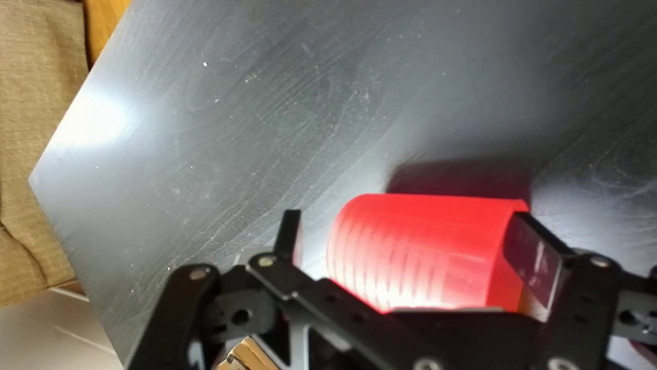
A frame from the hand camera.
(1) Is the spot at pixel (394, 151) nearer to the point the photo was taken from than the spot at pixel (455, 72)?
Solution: No.
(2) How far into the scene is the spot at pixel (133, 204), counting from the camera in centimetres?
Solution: Approximately 38.7 cm.
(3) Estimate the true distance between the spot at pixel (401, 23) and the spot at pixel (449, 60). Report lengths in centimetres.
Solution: Approximately 3.3 cm.
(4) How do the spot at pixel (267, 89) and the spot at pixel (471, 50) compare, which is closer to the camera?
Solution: The spot at pixel (471, 50).
